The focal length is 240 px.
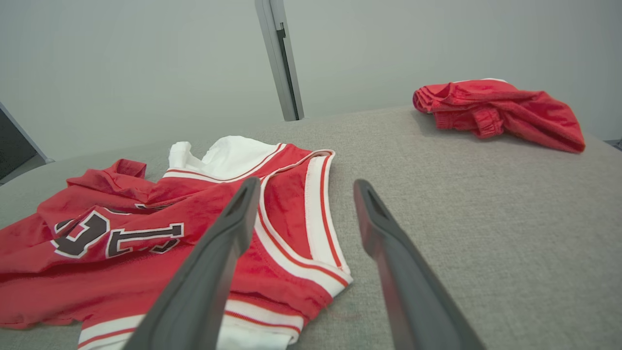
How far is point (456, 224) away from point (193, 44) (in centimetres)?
70.7

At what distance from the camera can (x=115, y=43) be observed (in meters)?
0.622

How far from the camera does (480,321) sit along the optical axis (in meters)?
0.134

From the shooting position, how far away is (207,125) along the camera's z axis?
74.9cm

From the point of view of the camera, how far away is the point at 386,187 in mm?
231

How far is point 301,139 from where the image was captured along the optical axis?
345 mm

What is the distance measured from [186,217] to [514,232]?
0.858 feet

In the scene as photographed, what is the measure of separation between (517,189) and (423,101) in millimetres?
160

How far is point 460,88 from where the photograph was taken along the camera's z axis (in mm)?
260

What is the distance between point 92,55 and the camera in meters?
0.642

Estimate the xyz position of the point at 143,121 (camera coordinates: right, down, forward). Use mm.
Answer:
(-538, -164, 758)

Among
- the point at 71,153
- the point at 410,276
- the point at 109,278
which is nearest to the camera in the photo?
the point at 410,276

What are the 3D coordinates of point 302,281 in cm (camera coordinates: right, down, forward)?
(-0.4, 7.3, 15.7)

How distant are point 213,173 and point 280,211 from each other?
11.8cm

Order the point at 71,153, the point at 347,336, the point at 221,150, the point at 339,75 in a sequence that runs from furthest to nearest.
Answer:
1. the point at 71,153
2. the point at 339,75
3. the point at 221,150
4. the point at 347,336

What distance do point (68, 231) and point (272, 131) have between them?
271mm

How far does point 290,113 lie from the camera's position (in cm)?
71.5

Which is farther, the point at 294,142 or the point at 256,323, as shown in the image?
the point at 294,142

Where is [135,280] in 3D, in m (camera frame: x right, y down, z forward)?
(-0.133, 0.083, 0.176)

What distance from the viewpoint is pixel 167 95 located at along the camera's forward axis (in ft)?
2.289

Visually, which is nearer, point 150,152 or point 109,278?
point 109,278

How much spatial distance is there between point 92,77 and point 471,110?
3.122 ft

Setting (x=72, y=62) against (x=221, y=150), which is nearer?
(x=221, y=150)
